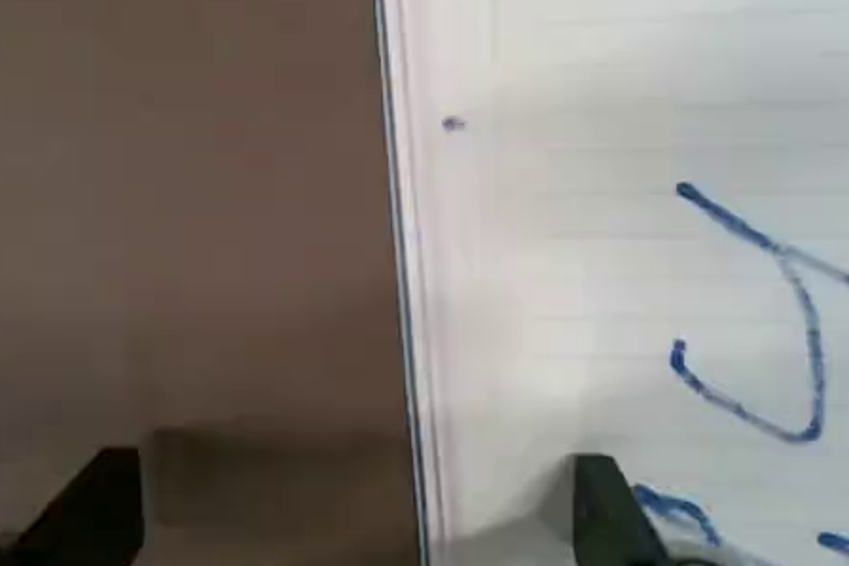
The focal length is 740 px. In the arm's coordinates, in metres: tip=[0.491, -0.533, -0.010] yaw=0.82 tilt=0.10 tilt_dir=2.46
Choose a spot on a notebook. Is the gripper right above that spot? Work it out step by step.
Notebook: at (696, 114)
Going straight down, the gripper lands at: (360, 462)
Gap right in the picture ~ 0.064 m
Gap up in the picture ~ 0.071 m
Picture right, in the arm's axes = (cos(yaw), sin(yaw)) = (cos(0.82), sin(0.82)) = (0.682, 0.731)
Picture up, in the arm's axes = (-sin(yaw), cos(yaw)) = (-0.731, 0.682)
Move = gap right * picture right + gap up * picture up = 0.064 * (0.682, 0.731) + 0.071 * (-0.731, 0.682) = (-0.008, 0.095) m
Target = tip + move = (0.491, -0.533) + (-0.008, 0.095) = (0.483, -0.438) m
Length of the move = sqrt((-0.008)**2 + 0.095**2) = 0.095 m
Lined up (within 0.02 m)? 0.095 >= 0.02, so no
